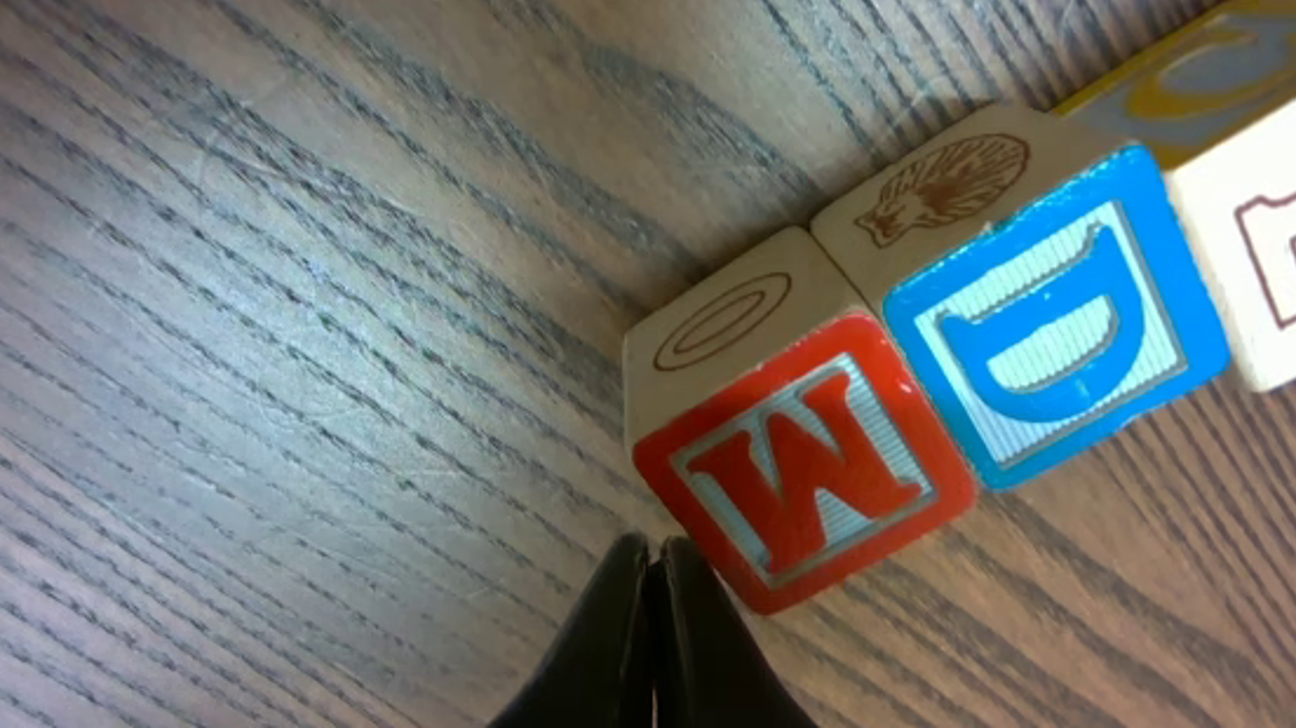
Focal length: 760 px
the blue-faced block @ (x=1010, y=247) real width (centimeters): 2.9
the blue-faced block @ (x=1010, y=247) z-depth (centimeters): 7.5
